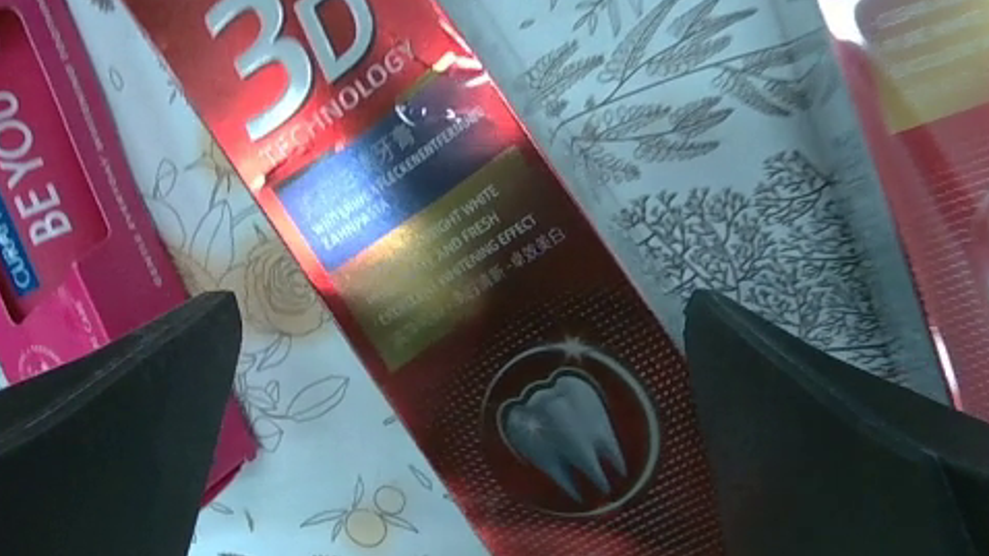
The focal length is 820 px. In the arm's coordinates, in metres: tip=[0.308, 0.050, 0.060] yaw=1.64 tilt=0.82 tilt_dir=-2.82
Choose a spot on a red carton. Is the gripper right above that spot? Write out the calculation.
Red carton: pixel (518, 356)
Going straight down, the gripper lands at: (469, 302)
Offset right in the image ≈ 0.009 m
Offset up in the image ≈ -0.010 m
Image right, in the arm's axes = (cos(yaw), sin(yaw)) = (cos(1.64), sin(1.64)) = (-0.069, 0.998)
Image up, in the arm's axes = (-sin(yaw), cos(yaw)) = (-0.998, -0.069)
Move = offset right × image right + offset up × image up = 0.009 × (-0.069, 0.998) + (-0.010) × (-0.998, -0.069) = (0.009, 0.010) m
Target = tip + move = (0.308, 0.050) + (0.009, 0.010) = (0.317, 0.060) m
Distance to move = √(0.009² + 0.010²) = 0.013 m
Lined up (within 0.02 m)? 0.013 < 0.02, so yes
